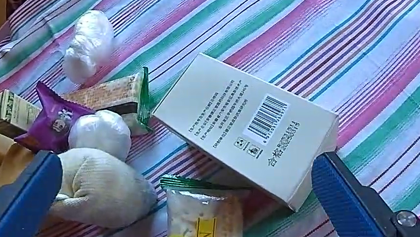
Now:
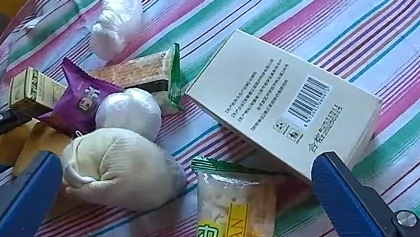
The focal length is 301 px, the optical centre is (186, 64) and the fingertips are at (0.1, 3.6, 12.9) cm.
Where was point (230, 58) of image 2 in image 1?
[193, 81]
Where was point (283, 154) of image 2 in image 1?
[245, 170]
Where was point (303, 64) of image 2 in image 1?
[262, 84]
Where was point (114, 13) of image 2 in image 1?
[85, 38]
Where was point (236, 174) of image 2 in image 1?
[204, 190]
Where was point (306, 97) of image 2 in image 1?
[265, 115]
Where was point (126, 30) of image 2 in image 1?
[97, 54]
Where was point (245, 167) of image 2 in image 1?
[212, 183]
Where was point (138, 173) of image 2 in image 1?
[110, 191]
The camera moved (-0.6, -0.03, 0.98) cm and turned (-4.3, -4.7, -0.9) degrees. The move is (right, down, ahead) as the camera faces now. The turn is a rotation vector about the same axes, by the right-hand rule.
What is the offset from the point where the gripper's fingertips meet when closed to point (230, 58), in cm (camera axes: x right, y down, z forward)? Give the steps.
Match in image 1: (193, 81)
Lens distortion: small
With the camera's turn undone = (193, 81) rotated by (4.3, 4.7, 0.9) degrees = (218, 59)
Parallax in x = 218 − 230 = -12 px
Pixels from centre = 218 − 186 = 32 px
Depth = (focal length × move right − pixels from centre × move ahead) ÷ parallax = (301 × (-0.6) − 32 × 0.98) ÷ (-12) = (-180.6 − 31.36) ÷ (-12) = -211.96 ÷ (-12) = 17.7 cm
Right of the camera = (x − centre x) × depth ÷ focal length = (230 − 186) × 17.7 ÷ 301 = 2.6 cm
Down from the camera = (y − centre y) × depth ÷ focal length = (58 − 64) × 17.7 ÷ 301 = -0.4 cm
From the fingertips = (right, down, depth) − fingertips = (2.6, -0.4, 17.7) − (0.1, 3.6, 12.9) = (2.5, -4.0, 4.8) cm
If I closed now, would that point be between the fingertips? no
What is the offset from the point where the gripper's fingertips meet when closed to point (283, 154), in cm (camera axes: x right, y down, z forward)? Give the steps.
Match in image 1: (245, 170)
Lens distortion: too large to triangulate
Depth ≈ 12.9 cm
Right of the camera ≈ 4.5 cm
Down from the camera ≈ 4.1 cm
From the fingertips = (right, down, depth) − fingertips = (4.5, 4.1, 12.9) − (0.1, 3.6, 12.9) = (4.4, 0.5, 0.0) cm
If I closed now, would that point be between the fingertips? maybe
